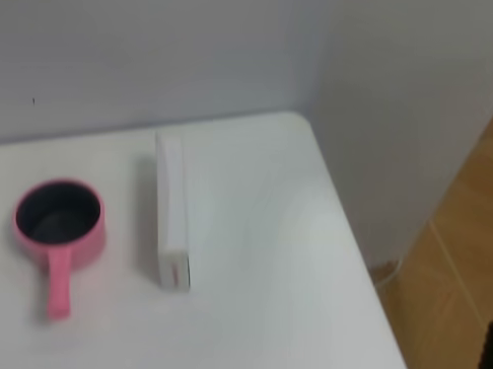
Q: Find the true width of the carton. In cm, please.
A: 2.8 centimetres
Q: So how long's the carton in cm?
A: 16.5 centimetres
